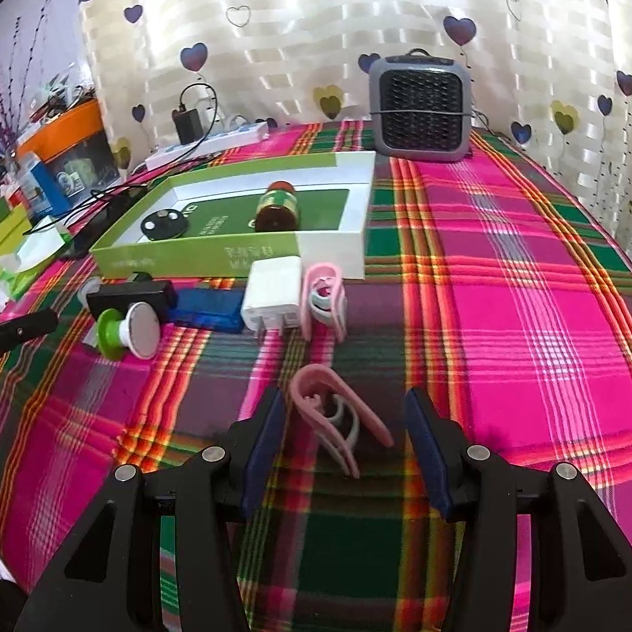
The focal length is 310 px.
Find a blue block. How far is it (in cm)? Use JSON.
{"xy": [207, 308], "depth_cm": 16.7}
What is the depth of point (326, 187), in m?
0.284
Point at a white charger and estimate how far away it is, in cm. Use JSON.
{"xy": [272, 296], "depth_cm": 16.1}
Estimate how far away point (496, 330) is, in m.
0.154
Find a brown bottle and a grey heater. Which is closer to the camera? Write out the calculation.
Brown bottle: at (278, 210), depth: about 20.4 cm
Grey heater: at (420, 110), depth: about 27.7 cm
Comparison: 20.4 < 27.7
Closer to the camera: brown bottle
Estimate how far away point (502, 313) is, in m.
0.161
